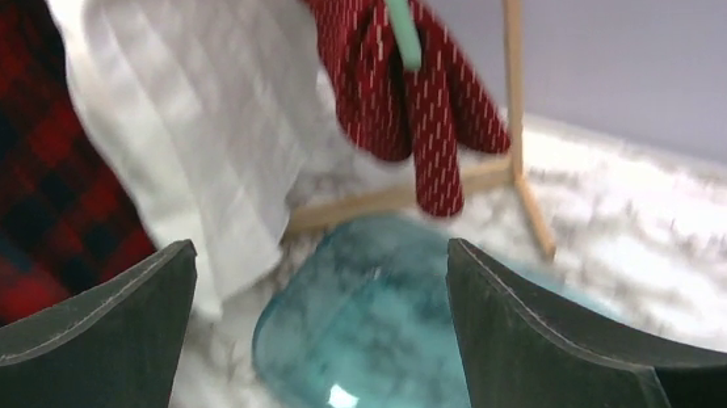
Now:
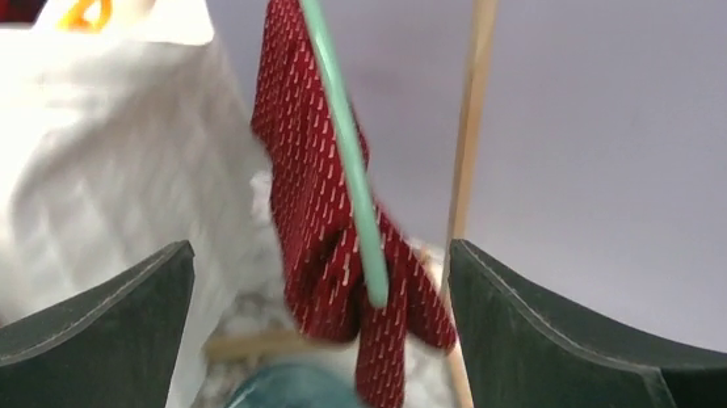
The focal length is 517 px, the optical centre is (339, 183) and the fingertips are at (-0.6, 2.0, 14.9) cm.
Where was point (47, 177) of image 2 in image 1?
[109, 3]
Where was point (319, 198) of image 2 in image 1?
out of view
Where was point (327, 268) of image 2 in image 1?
[362, 47]
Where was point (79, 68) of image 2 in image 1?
out of view
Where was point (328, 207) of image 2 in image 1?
out of view
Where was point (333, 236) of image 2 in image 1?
[365, 20]
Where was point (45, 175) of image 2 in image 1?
out of view
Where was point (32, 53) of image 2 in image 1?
out of view
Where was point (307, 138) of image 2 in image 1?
out of view
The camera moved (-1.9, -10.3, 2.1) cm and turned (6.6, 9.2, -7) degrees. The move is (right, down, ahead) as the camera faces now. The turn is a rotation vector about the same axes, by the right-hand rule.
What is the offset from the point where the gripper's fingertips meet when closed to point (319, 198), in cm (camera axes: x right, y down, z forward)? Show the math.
In image 1: out of view, so can't triangulate
Estimated depth ≈ 35.2 cm
Right of the camera = (x − centre x) × depth / focal length = (319 − 339) × 35.2 / 517 = -1.4 cm
Down from the camera = (y − centre y) × depth / focal length = (198 − 183) × 35.2 / 517 = 1.0 cm
From the fingertips = (right, down, depth) − fingertips = (-1.4, 1.0, 35.2) − (-0.6, 2.0, 14.9) = (-0.8, -1.0, 20.3) cm
Between the fingers? no
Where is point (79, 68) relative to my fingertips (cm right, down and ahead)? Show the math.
In image 1: out of view, so can't triangulate
Estimated depth ≈ 30.8 cm
Right of the camera ≈ -15.7 cm
Down from the camera ≈ -6.9 cm
From the fingertips = (right, down, depth) − fingertips = (-15.7, -6.9, 30.8) − (-0.6, 2.0, 14.9) = (-15.1, -8.9, 15.9) cm
Between the fingers? no
